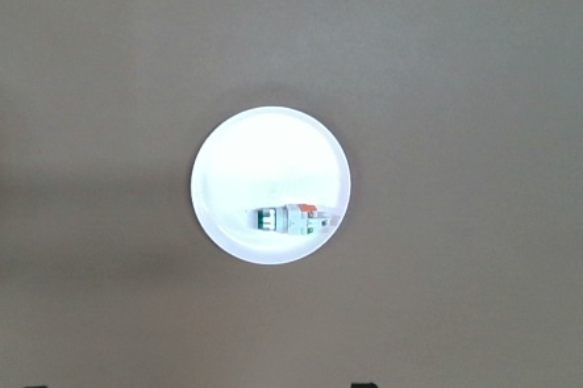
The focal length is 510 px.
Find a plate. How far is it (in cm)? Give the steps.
Location: (271, 157)
Edge pixels: (191, 185), (349, 185)
Size in the image = 349 − 191 = 158 px
True size ≈ 18.4 cm
Depth = focal length × true size ÷ size in the image = 510 × 18.4 ÷ 158 = 59.4 cm
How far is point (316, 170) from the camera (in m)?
0.60
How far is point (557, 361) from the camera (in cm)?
64.8
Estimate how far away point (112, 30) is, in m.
0.57
